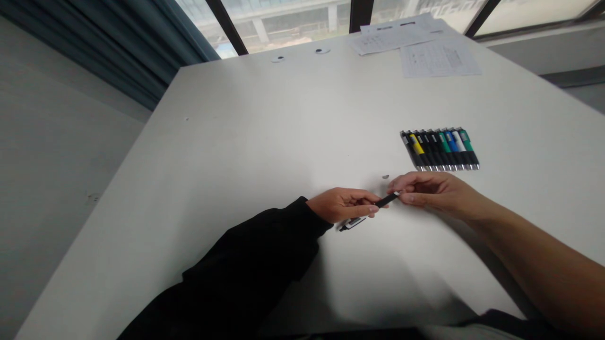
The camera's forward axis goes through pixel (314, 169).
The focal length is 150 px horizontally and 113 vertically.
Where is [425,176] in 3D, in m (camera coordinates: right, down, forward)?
(0.167, 0.014, 0.222)

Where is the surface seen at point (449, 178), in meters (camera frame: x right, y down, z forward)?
(0.194, 0.018, 0.213)

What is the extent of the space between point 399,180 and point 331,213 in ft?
0.40

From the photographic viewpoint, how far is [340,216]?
0.22 meters

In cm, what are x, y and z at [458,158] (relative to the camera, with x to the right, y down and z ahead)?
(30.3, -3.1, 31.0)

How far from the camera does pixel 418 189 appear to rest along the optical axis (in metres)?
0.25

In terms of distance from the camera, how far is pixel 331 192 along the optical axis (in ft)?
0.80

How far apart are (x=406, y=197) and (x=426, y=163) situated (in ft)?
0.56

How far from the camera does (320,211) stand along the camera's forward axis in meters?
0.23

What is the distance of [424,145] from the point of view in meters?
0.34

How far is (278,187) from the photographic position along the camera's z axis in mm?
338

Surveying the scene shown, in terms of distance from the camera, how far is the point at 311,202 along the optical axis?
0.795 feet

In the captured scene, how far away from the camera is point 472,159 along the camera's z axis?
0.30 meters

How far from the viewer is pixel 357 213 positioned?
21.7 cm
